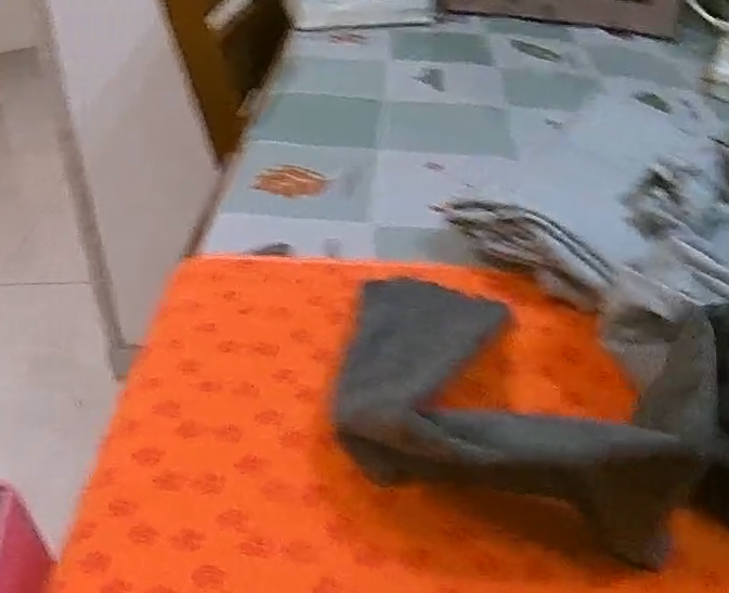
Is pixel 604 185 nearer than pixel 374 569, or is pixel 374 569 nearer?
pixel 374 569

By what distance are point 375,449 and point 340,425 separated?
0.055 ft

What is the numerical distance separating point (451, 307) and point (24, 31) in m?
3.302

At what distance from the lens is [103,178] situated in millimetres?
1272

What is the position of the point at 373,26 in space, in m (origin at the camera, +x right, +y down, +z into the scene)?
(0.015, -0.285, 0.822)

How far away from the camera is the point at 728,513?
0.308m

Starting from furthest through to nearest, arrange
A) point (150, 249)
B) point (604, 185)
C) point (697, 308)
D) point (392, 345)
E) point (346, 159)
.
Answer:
point (150, 249), point (346, 159), point (604, 185), point (392, 345), point (697, 308)

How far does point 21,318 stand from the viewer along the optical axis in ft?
5.584

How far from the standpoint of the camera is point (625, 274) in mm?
338

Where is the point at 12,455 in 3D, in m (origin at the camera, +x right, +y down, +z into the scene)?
(-0.640, 0.275, 1.363)

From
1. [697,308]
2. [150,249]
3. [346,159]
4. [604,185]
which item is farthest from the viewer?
[150,249]

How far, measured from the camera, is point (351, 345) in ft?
1.207

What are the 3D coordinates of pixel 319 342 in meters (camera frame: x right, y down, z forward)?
(-0.022, 0.022, 0.394)

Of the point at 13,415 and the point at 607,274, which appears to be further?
the point at 13,415

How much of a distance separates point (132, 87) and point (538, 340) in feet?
3.129

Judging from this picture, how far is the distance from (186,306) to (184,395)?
0.230 ft

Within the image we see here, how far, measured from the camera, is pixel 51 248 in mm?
1942

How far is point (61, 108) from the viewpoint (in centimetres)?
120.4

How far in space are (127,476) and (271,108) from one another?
1.275 feet

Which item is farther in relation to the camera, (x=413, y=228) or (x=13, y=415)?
(x=13, y=415)

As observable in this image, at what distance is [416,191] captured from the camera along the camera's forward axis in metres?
0.525

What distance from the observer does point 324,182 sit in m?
0.533

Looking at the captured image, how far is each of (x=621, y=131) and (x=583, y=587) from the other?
29.1 cm
